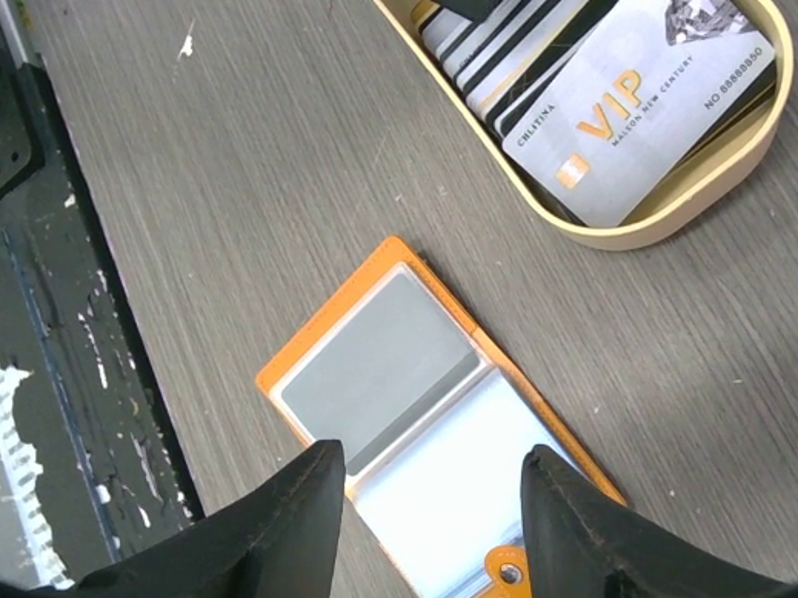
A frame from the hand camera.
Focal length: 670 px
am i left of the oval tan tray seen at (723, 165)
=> Yes
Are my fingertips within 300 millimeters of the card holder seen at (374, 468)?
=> Yes
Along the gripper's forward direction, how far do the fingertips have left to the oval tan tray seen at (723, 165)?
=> 0.113 meters
